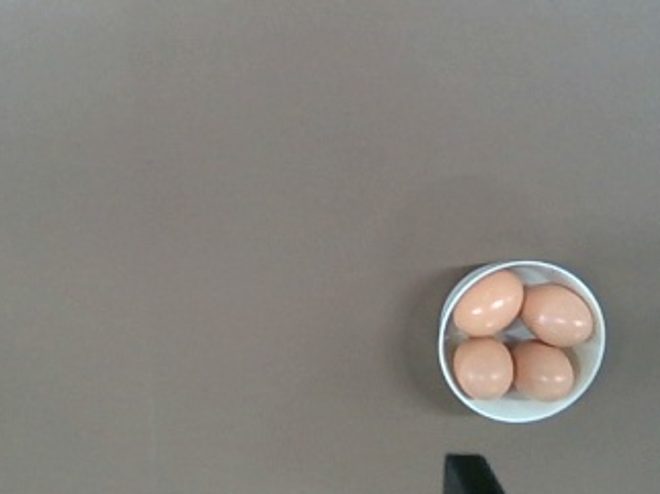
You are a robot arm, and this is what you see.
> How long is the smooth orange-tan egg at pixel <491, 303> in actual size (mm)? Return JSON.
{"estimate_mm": 55}
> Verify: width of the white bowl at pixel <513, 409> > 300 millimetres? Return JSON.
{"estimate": false}
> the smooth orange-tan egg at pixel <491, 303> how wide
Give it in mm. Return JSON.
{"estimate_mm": 38}
